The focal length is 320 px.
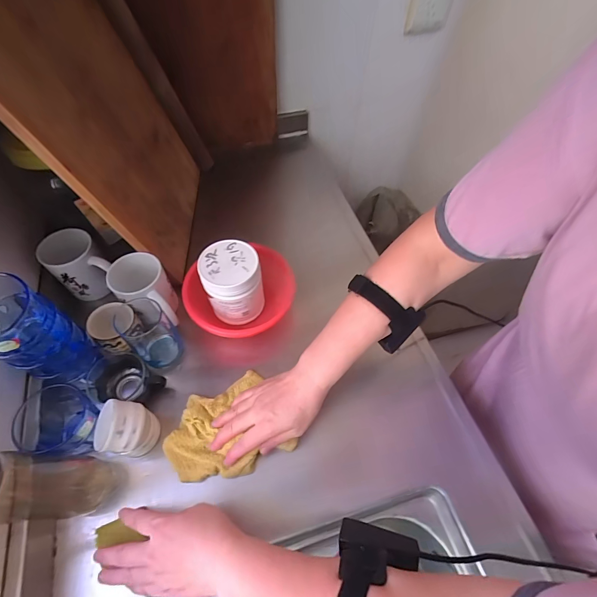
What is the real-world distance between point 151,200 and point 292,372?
1.222 ft

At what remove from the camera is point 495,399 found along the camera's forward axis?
49.3 centimetres

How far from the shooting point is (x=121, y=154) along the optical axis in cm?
47.7

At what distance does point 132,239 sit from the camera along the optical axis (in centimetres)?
47.2

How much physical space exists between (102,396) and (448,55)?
101.5cm

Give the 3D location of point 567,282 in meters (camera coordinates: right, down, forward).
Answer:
(0.204, -0.012, 0.247)

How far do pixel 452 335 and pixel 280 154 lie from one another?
95.2 cm

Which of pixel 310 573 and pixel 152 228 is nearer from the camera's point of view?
pixel 310 573

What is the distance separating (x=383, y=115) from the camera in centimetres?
91.3

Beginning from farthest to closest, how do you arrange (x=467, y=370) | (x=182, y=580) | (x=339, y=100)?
(x=339, y=100) > (x=467, y=370) > (x=182, y=580)

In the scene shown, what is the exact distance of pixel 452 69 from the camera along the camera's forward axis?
821mm

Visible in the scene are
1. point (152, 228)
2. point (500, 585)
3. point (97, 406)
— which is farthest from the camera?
point (152, 228)

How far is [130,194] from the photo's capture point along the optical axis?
1.592 feet

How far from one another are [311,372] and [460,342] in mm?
1080

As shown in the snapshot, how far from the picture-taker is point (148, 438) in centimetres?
40.9

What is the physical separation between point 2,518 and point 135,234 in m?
0.360

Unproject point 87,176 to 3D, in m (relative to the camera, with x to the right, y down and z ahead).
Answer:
(-0.268, -0.153, 0.406)

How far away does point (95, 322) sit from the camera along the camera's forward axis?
0.461 meters

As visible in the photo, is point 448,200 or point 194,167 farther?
point 194,167

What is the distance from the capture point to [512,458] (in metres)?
0.481

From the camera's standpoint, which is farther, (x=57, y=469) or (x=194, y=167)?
(x=194, y=167)

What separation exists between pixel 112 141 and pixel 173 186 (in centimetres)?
15.4

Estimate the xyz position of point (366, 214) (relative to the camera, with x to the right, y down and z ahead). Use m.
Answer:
(0.219, -0.269, 1.053)
